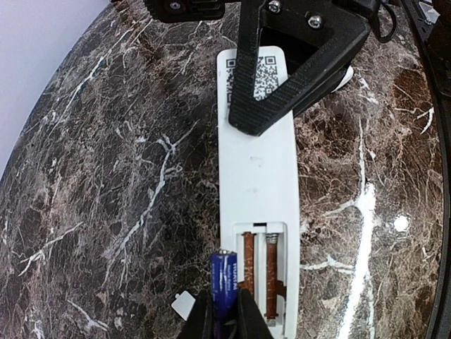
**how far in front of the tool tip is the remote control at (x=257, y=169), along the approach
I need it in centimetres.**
Approximately 3.3 cm.

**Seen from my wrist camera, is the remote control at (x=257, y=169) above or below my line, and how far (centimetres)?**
4.5 cm up.

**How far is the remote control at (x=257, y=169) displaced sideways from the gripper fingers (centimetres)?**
1.4 cm to the right.

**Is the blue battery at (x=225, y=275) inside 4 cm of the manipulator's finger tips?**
Yes.

